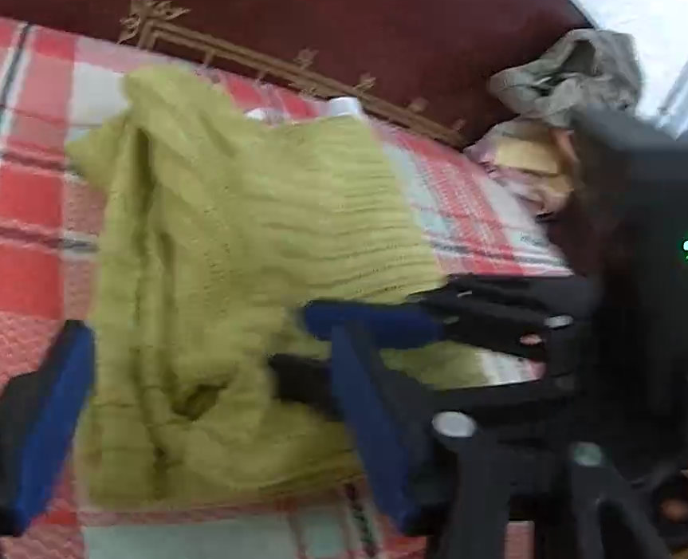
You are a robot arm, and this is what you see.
Query: Could you work out the distance between pixel <292, 51> and pixel <155, 11> (inches)?
Result: 5.2 inches
Query: What's the depth of pixel <164, 45> in this frame (inches)?
Result: 14.2 inches
Query: which of pixel <586, 450> and pixel <155, 11> does the camera see from farther away
Result: Pixel <155, 11>
Query: Taking 10 inches as the threshold, is pixel <581, 249> beyond it from the camera?
Result: Yep
Query: From pixel <164, 45>, how far is pixel <581, 249> (inches)?
Result: 18.7 inches
Query: Estimate the camera's range to pixel <292, 51>. I need it in inches.
Result: 16.4 inches
